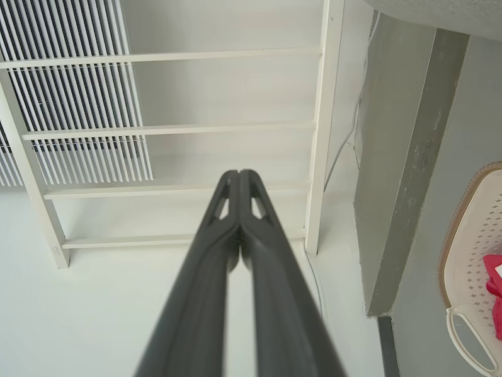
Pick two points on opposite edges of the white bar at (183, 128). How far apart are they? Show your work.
Real size ≈ 82.8 cm
Edges: (22, 135), (314, 124)
Size in pixels = √((314 - 22)² + (135 - 124)²) = 292 px
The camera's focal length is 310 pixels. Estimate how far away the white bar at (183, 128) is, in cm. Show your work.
Depth = focal length × real size / size in pixels = 310 × 82.8 / 292 = 87.9 cm
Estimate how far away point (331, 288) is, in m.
1.025
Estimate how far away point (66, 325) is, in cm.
101.6
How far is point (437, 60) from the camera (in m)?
0.638
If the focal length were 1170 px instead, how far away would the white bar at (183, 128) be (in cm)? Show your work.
Depth = focal length × real size / size in pixels = 1170 × 82.8 / 292 = 331.8 cm
